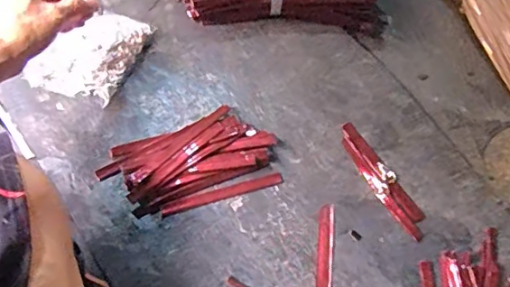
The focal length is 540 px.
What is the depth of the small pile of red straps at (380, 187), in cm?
64.2
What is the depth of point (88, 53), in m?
0.672
